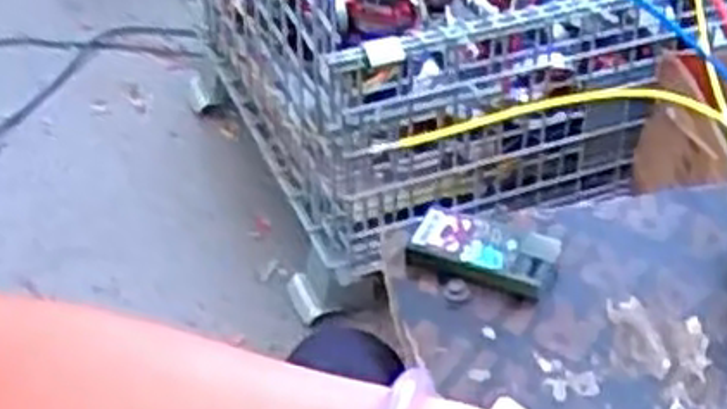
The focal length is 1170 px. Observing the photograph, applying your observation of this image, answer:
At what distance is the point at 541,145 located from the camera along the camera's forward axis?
118.5 centimetres

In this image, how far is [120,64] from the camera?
1.742 metres

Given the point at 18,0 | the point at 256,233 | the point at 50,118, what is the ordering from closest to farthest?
the point at 256,233, the point at 50,118, the point at 18,0

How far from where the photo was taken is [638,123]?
46.55 inches

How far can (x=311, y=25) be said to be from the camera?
125.0 cm

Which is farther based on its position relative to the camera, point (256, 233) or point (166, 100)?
point (166, 100)

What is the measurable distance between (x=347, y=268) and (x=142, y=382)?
849mm

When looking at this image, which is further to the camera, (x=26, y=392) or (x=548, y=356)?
(x=548, y=356)

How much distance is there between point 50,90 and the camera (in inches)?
66.87

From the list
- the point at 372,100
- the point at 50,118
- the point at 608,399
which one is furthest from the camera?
the point at 50,118

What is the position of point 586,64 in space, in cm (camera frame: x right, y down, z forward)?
(22.6, -14.2, 117.5)

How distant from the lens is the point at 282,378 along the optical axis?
37.6 cm

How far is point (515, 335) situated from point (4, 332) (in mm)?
221

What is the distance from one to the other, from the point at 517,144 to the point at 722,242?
2.133ft

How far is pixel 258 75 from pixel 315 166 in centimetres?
17.8

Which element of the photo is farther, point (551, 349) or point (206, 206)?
point (206, 206)

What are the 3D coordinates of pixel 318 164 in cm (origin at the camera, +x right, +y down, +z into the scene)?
(-4.7, -4.3, 127.5)

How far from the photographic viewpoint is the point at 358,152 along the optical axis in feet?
3.742

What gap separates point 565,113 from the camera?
3.895 ft

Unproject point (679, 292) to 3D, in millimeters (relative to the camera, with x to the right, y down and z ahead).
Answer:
(145, 40, 525)

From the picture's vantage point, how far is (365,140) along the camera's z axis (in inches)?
44.65

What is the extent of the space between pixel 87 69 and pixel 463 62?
75.7 centimetres

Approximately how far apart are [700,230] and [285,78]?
0.809 m
